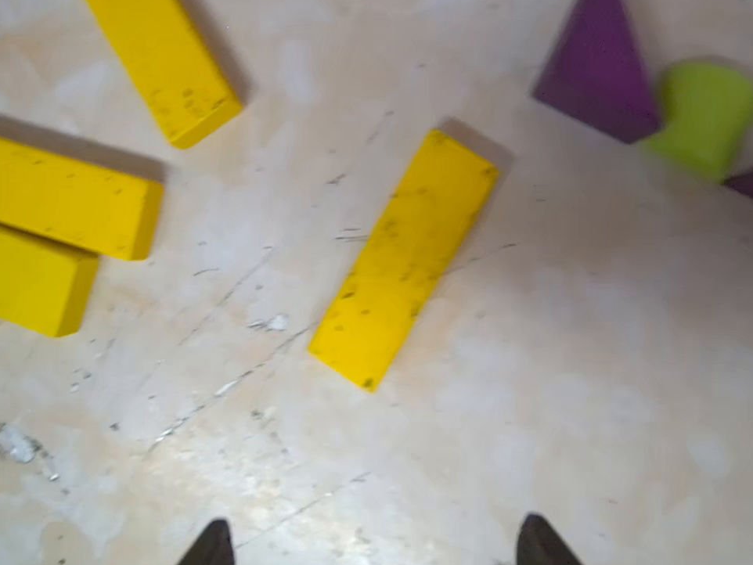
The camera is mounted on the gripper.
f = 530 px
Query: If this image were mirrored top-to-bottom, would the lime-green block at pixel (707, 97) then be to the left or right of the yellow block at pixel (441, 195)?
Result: right
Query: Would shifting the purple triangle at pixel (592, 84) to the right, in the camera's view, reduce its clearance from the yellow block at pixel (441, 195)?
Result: no
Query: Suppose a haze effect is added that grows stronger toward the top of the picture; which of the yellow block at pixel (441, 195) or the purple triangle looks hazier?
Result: the purple triangle
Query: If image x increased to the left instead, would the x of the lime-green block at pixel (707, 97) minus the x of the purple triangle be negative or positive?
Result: negative
